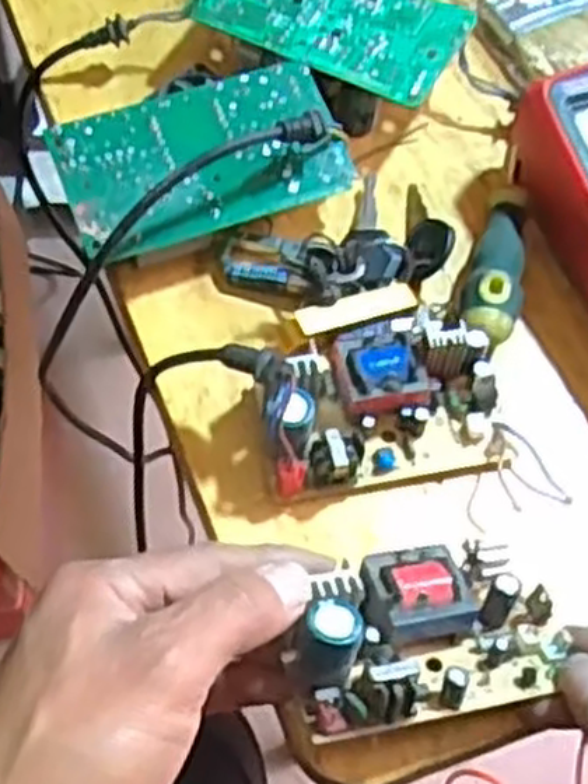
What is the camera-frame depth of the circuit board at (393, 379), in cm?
41.7
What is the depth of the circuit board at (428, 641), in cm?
35.3
